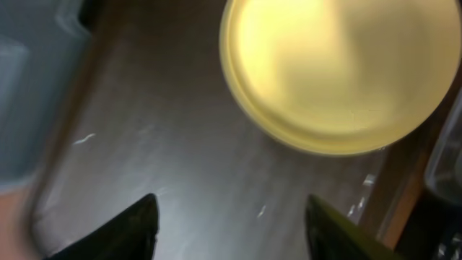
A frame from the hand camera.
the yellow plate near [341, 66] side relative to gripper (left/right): Right.
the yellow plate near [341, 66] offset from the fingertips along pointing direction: 0.140 metres.
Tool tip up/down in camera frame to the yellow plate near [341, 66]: Up.
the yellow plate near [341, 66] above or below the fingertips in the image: Above.
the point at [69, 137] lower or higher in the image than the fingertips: Higher.
